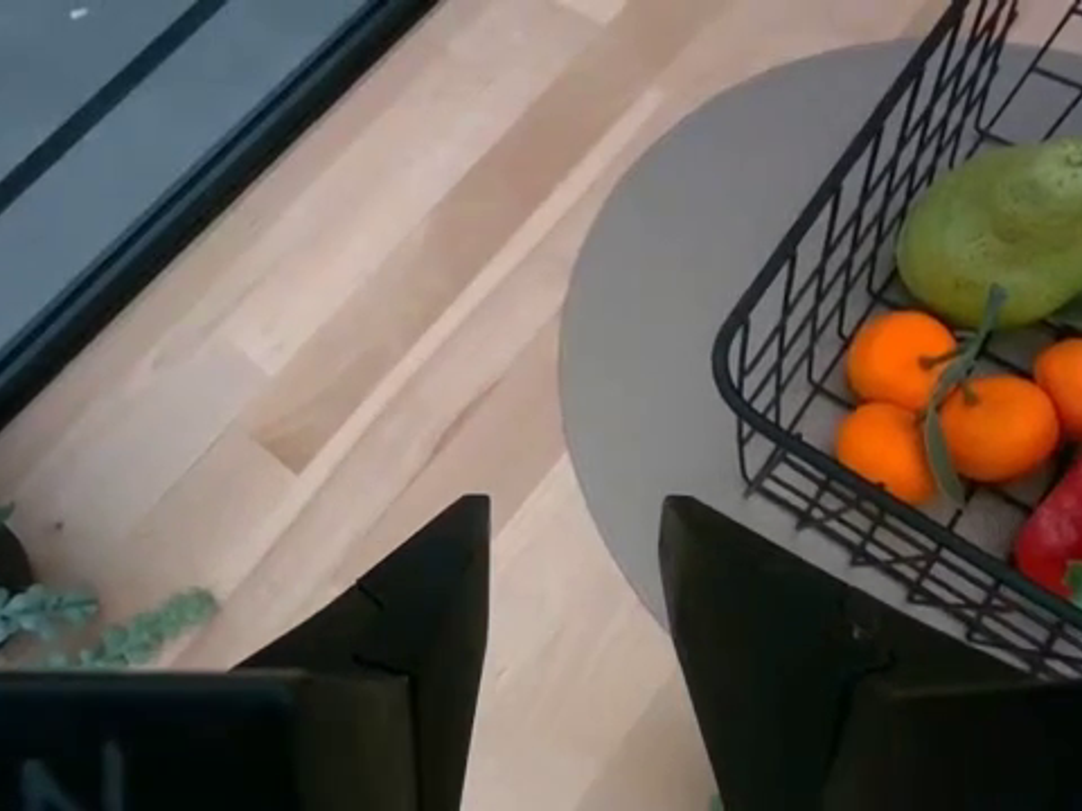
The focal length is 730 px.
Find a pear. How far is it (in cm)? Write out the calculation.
Pixel: (1015, 224)
Edge pixels: (1019, 147), (1041, 319)
Size in the image = sqrt((1041 - 1019)^2 + (319 - 147)^2) = 173 px
Physical size: about 7.1 cm
Depth = focal length * physical size / size in the image = 730 * 7.1 / 173 = 30.0 cm
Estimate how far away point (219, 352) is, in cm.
38.9
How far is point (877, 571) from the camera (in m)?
0.31
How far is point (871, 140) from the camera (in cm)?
23.9
